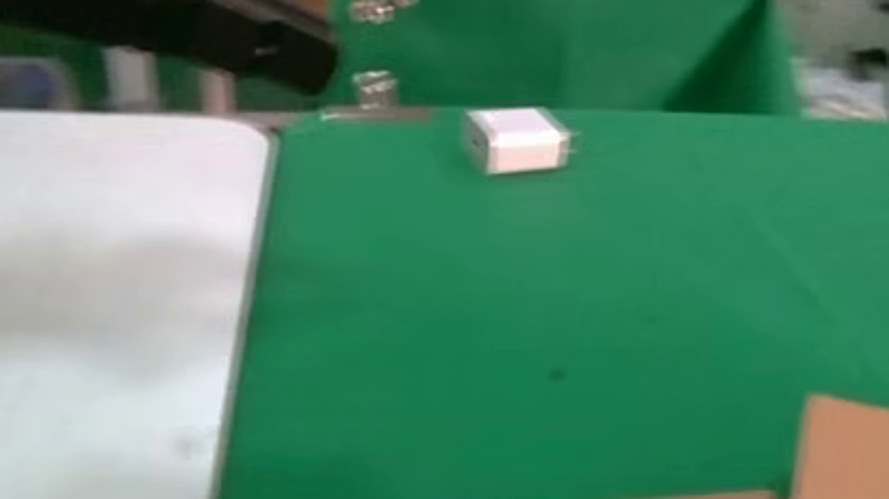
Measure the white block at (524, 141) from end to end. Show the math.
True size ≈ 6.9 cm
Endpoints: (467, 141), (571, 141)
Size in the image = 571 - 467 = 104 px
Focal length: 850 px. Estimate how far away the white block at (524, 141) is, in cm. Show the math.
Distance = focal length * true size / size in the image = 850 * 6.9 / 104 = 56.4 cm
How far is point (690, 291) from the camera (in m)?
0.46
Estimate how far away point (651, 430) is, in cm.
36.5
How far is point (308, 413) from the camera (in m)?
0.35
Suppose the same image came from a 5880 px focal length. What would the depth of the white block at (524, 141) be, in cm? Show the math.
Distance = focal length * true size / size in the image = 5880 * 6.9 / 104 = 390.1 cm
